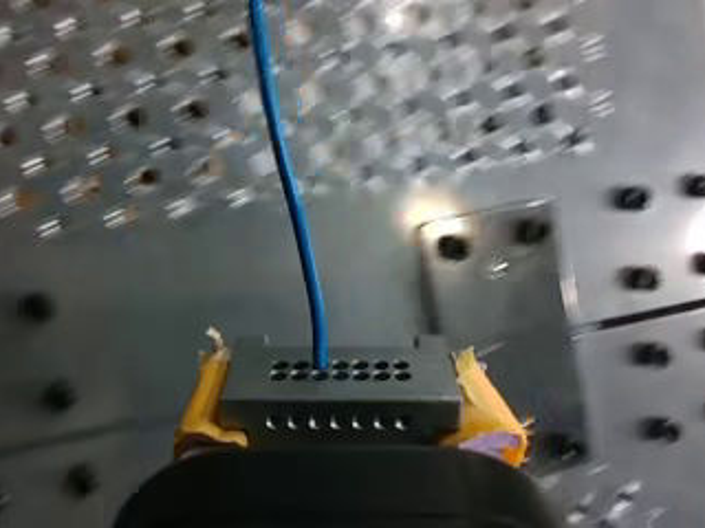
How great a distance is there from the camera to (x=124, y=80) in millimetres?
209

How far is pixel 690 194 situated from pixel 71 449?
0.782 ft

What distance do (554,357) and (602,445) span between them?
0.043 meters

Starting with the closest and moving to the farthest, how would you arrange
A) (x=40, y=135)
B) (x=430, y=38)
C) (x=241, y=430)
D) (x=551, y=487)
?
1. (x=241, y=430)
2. (x=40, y=135)
3. (x=430, y=38)
4. (x=551, y=487)

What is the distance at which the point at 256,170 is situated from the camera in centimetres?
22.0

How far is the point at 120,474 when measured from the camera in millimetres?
218

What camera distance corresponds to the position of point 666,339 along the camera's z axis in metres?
0.257

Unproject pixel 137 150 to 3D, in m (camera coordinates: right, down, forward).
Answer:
(-0.069, -0.036, 0.212)

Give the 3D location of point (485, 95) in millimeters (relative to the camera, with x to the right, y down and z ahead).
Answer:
(46, -58, 235)

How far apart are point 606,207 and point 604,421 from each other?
80 millimetres

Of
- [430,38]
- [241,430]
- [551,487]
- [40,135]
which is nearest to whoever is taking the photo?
[241,430]

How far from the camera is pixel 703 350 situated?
0.853ft

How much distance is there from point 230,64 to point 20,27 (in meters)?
0.064

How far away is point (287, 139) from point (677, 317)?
16.1cm

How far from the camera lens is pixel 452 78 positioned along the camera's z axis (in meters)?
0.232

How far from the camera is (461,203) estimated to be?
9.28 inches

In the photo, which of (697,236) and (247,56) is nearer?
(247,56)

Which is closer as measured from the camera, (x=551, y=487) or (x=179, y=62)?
(x=179, y=62)

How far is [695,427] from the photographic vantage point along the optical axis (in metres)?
0.262

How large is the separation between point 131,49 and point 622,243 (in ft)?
0.604

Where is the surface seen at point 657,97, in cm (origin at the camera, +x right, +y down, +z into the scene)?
(11.1, -6.0, 24.9)

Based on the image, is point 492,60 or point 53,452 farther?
point 492,60

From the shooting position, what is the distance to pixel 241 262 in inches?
8.70
